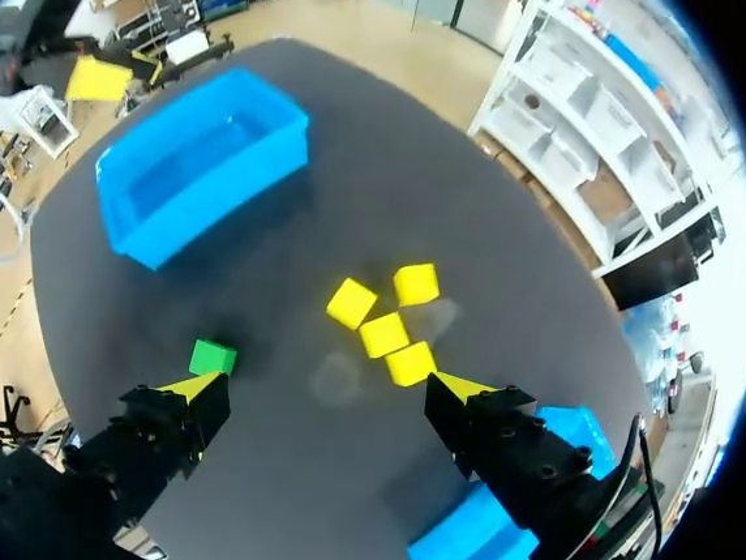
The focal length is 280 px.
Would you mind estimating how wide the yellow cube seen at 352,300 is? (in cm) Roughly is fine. 3 centimetres
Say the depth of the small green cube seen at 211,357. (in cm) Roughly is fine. 21 centimetres
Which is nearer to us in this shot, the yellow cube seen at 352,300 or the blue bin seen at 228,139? the yellow cube
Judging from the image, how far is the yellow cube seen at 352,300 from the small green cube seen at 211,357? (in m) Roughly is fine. 0.13 metres
